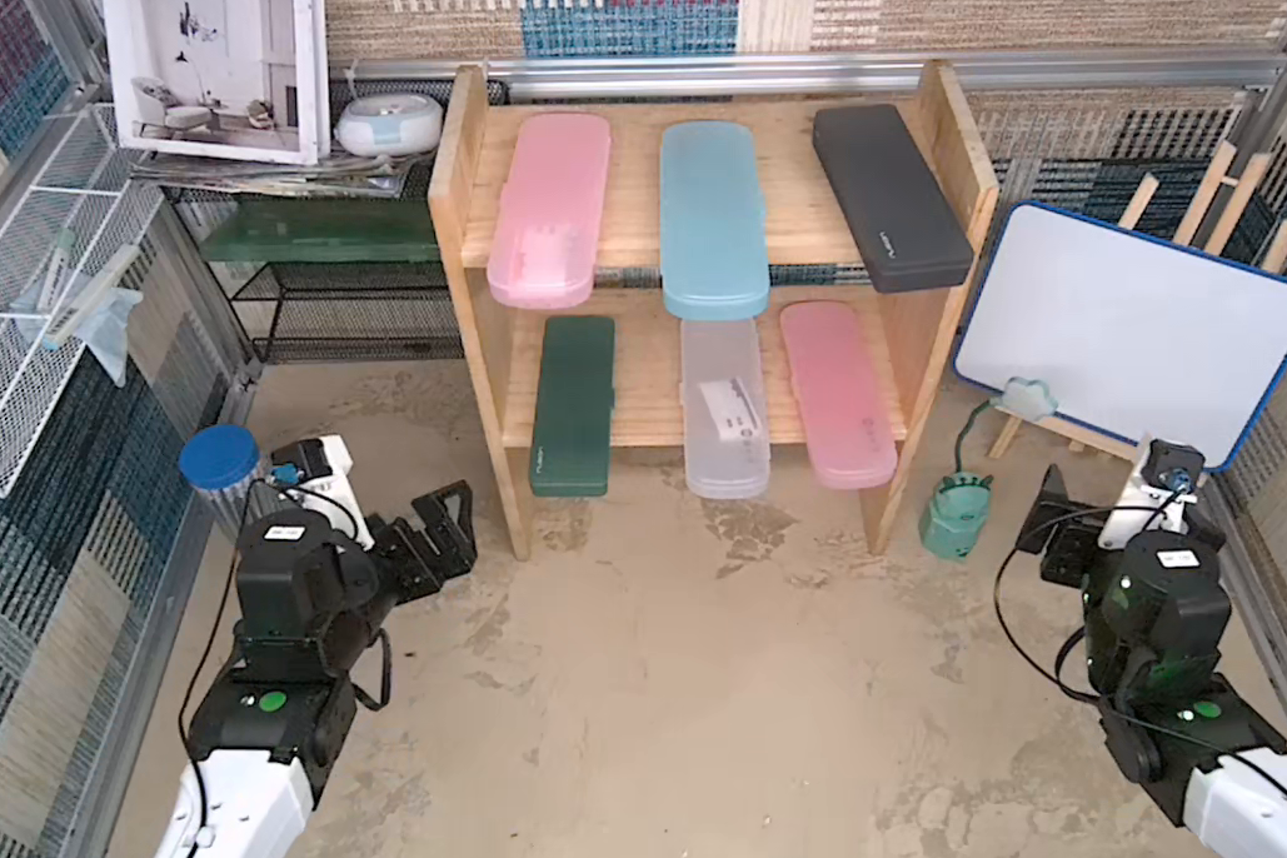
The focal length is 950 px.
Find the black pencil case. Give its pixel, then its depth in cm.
(907, 235), 66.8 cm
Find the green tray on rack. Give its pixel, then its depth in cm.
(257, 228), 101.5 cm
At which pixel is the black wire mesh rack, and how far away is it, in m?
(289, 312), 1.200 m
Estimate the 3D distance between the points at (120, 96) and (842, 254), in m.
0.633
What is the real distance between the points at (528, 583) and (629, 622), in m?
0.118
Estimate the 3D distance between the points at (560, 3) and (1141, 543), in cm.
70.4
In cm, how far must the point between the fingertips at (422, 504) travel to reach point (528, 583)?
24.0
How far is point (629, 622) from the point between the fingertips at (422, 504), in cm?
28.7
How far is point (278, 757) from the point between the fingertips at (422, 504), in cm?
29.3
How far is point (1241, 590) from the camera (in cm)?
103.3
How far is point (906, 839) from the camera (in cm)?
85.4
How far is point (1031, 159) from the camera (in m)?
1.074
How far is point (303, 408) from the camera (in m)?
1.192
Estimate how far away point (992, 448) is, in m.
1.113
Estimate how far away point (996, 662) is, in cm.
98.0
